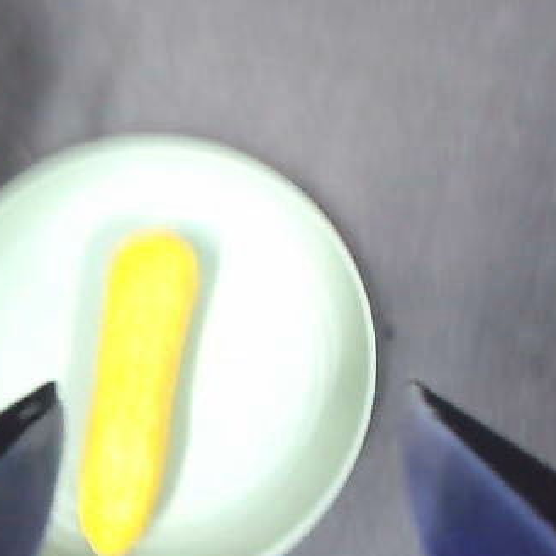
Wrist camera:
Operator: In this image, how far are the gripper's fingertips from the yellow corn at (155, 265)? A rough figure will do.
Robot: about 20 cm
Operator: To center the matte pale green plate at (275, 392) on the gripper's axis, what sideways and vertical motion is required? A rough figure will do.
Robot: right 2 cm, then down 11 cm
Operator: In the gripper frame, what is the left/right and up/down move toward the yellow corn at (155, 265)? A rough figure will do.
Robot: left 3 cm, then down 5 cm
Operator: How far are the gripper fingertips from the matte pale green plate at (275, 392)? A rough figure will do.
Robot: about 22 cm
